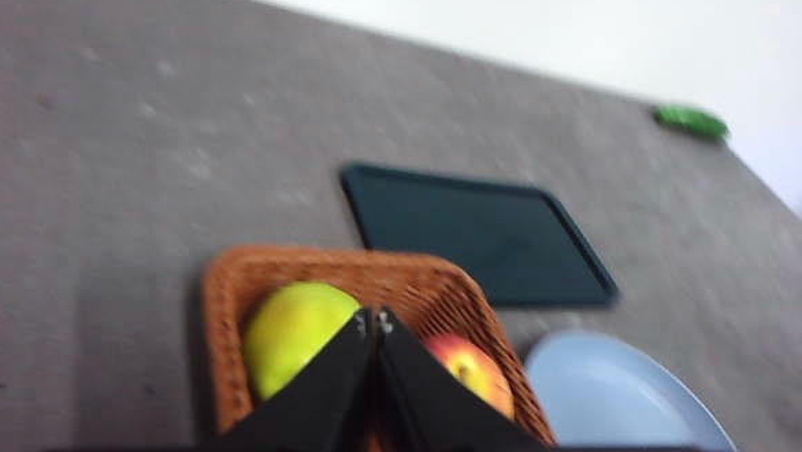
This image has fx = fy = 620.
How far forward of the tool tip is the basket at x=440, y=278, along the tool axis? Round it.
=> The basket at x=440, y=278: 28 centimetres.
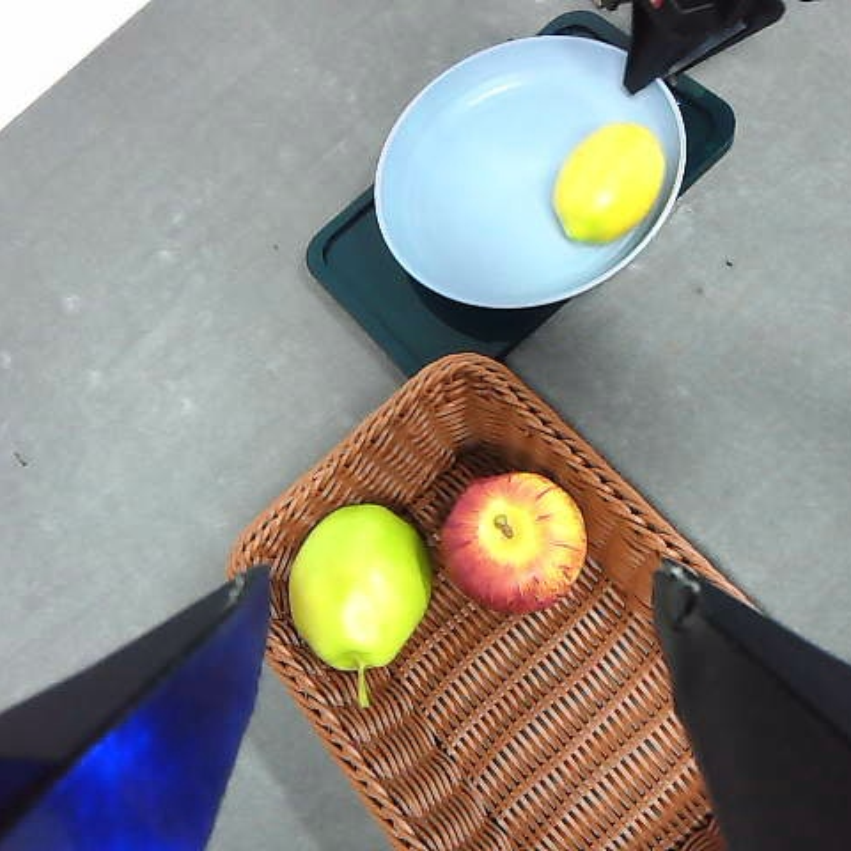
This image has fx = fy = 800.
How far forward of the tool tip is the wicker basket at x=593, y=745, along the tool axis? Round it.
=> The wicker basket at x=593, y=745: 22 centimetres.
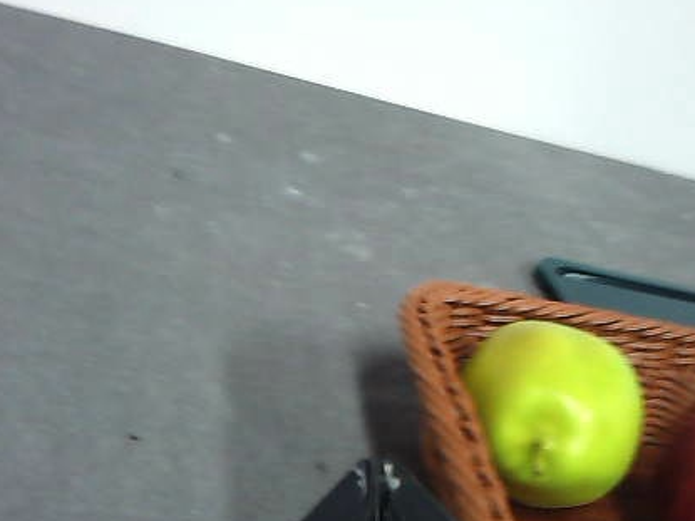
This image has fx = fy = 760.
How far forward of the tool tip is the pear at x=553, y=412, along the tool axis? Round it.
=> The pear at x=553, y=412: 12 centimetres.
